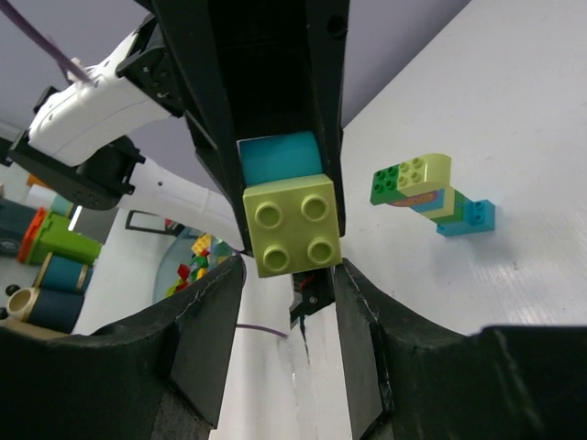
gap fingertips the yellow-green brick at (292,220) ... 1in.
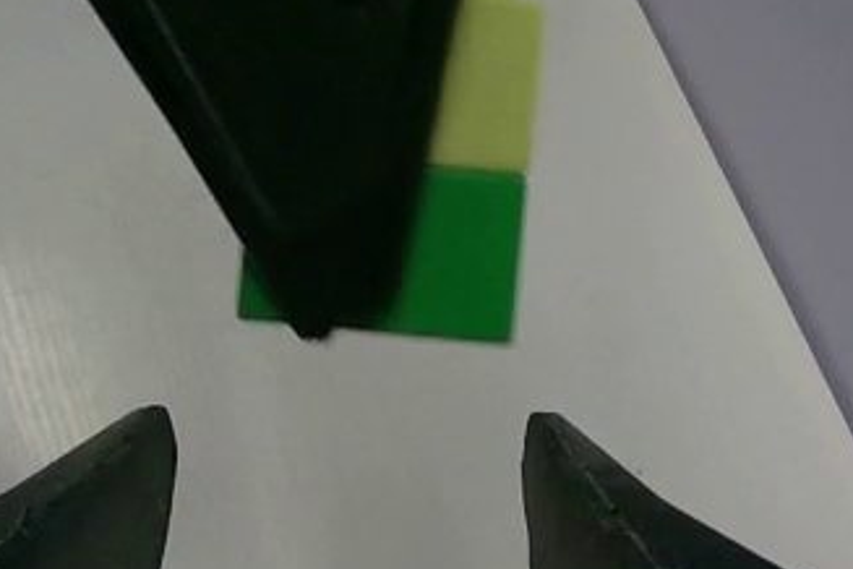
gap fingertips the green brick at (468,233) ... 2in.
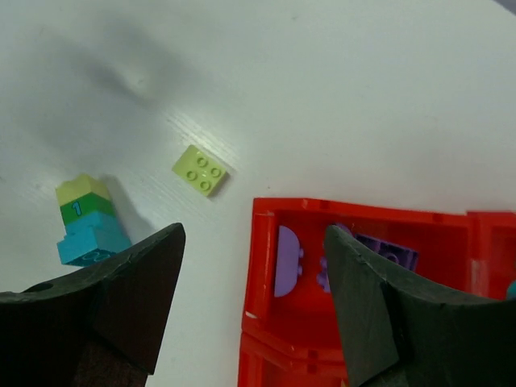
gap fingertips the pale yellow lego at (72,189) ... 8in.
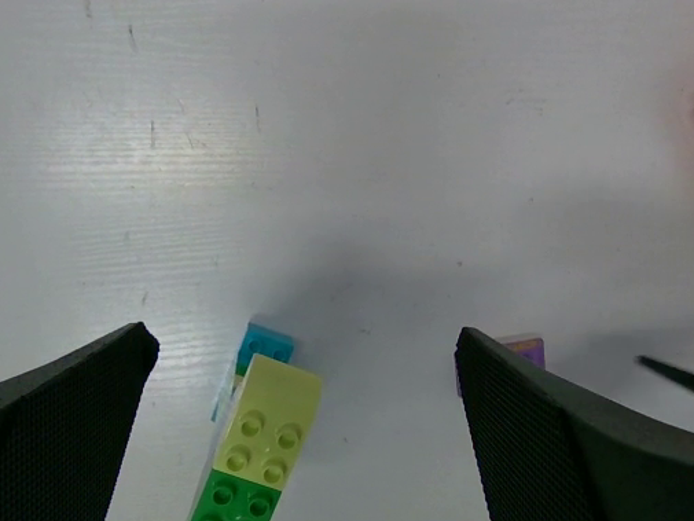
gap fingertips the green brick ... 5in.
